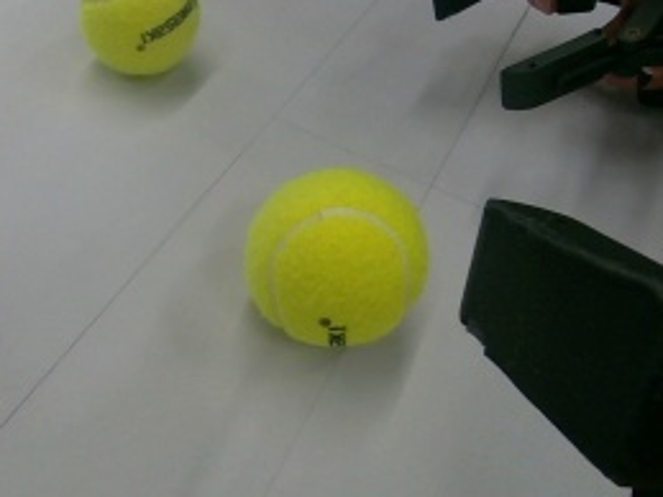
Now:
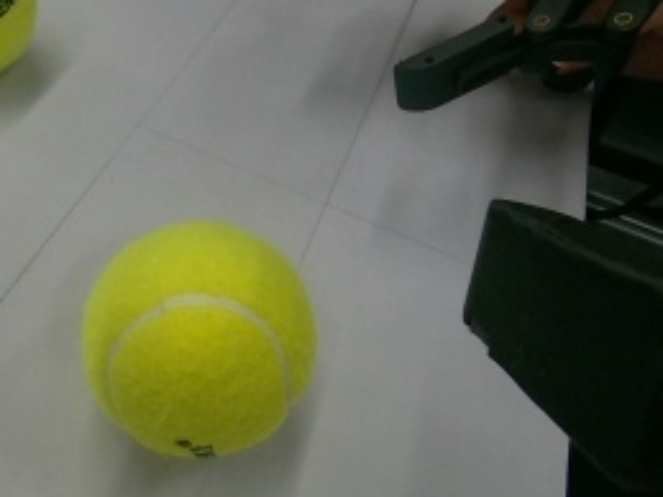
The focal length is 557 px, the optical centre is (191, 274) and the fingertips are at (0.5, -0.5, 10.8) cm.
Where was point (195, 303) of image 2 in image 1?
[344, 213]
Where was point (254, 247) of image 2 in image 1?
[385, 185]
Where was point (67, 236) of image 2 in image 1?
[218, 196]
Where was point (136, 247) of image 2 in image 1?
[295, 181]
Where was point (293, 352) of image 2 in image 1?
[413, 259]
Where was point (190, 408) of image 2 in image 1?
[336, 289]
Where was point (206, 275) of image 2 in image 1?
[352, 196]
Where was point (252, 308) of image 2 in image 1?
[385, 222]
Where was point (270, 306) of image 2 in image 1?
[398, 223]
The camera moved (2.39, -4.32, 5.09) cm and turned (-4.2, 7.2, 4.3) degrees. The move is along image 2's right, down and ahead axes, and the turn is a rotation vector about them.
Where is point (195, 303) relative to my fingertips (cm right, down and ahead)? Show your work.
Same point in image 1: (344, 213)
Lens distortion: small
With the camera's turn undone = (344, 213) rotated by (4.2, -7.2, -4.3) degrees = (266, 165)
Parallax in y = 165 − 303 = -138 px
Pixels from centre = 165 − 274 = -109 px
Depth = (focal length × move down − pixels from centre × move ahead) / parallax = (557 × (-4.32) − (-109) × 5.09) / (-138) = (-2406.24 − (-554.81)) / (-138) = -1851.43 / (-138) = 13.4 cm
Right of the camera = (x − centre x) × depth / focal length = (195 − 191) × 13.4 / 557 = 0.1 cm
Down from the camera = (y − centre y) × depth / focal length = (303 − 274) × 13.4 / 557 = 0.7 cm
From the fingertips = (right, down, depth) − fingertips = (0.1, 0.7, 13.4) − (0.5, -0.5, 10.8) = (-0.4, 1.2, 2.6) cm
Between the fingers? no
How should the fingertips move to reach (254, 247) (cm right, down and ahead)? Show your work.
Same point in image 1: (385, 185)
Lens distortion: small
With the camera's turn undone = (385, 185) rotated by (4.2, -7.2, -4.3) degrees = (303, 135)
Parallax in y = 135 − 247 = -112 px
Pixels from centre = 135 − 274 = -139 px
Depth = (focal length × move down − pixels from centre × move ahead) / parallax = (557 × (-4.32) − (-139) × 5.09) / (-112) = (-2406.24 − (-707.51)) / (-112) = -1698.73 / (-112) = 15.2 cm
Right of the camera = (x − centre x) × depth / focal length = (254 − 191) × 15.2 / 557 = 1.7 cm
Down from the camera = (y − centre y) × depth / focal length = (247 − 274) × 15.2 / 557 = -0.7 cm
From the fingertips = (right, down, depth) − fingertips = (1.7, -0.7, 15.2) − (0.5, -0.5, 10.8) = (1.2, -0.2, 4.4) cm
Between the fingers? no
